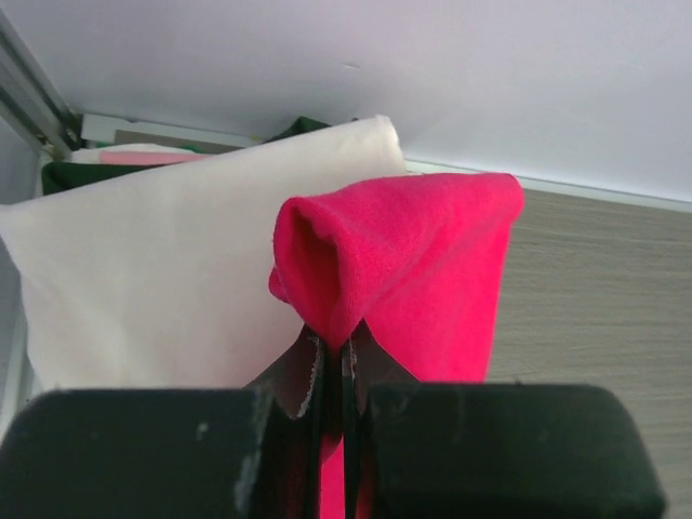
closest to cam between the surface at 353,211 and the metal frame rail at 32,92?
The surface at 353,211.
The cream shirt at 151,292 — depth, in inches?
9.7 in.
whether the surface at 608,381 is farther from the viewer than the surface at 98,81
Yes.
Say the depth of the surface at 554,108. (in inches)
12.2 in.
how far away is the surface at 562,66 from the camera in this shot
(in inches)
10.3 in.
